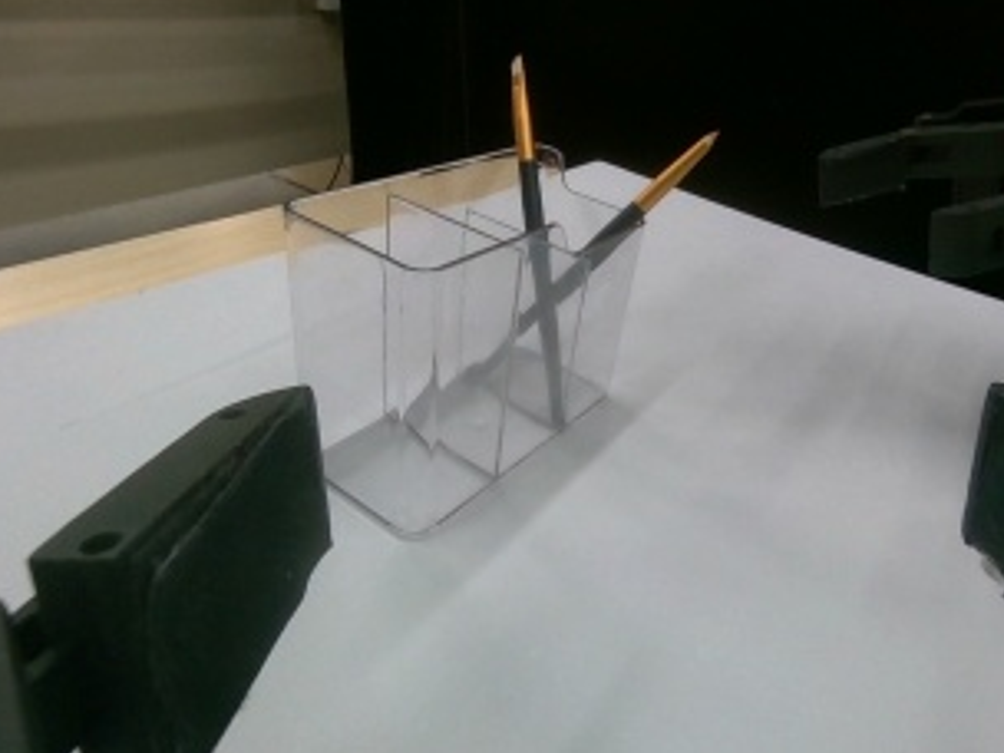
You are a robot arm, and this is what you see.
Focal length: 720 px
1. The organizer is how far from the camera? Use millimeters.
205 mm
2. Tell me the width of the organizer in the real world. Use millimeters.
128 mm
